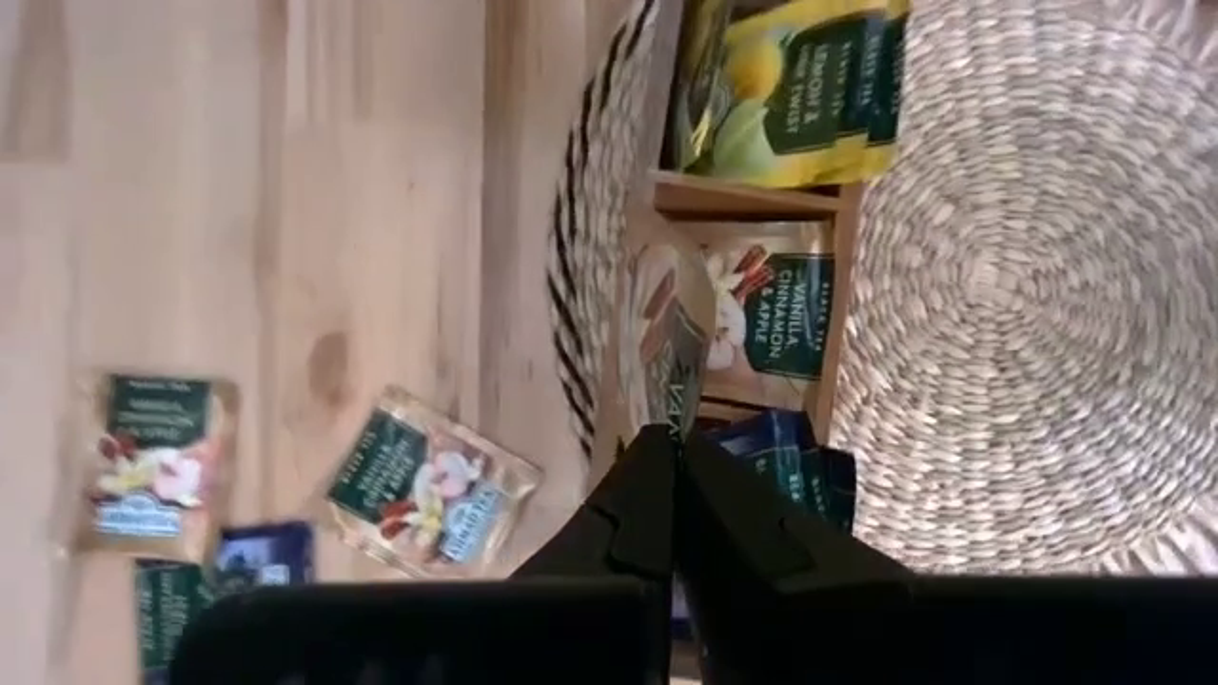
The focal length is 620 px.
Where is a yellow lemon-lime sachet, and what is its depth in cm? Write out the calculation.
Location: (802, 48)
Edge pixels: (724, 77), (858, 98)
Size in pixels = sqrt((858 - 724)**2 + (98 - 77)**2) = 136 px
Physical size ~ 4.5 cm
Depth = focal length * physical size / size in pixels = 620 * 4.5 / 136 = 20.5 cm
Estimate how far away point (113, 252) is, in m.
0.264
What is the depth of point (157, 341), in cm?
26.3
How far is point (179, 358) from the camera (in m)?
0.262
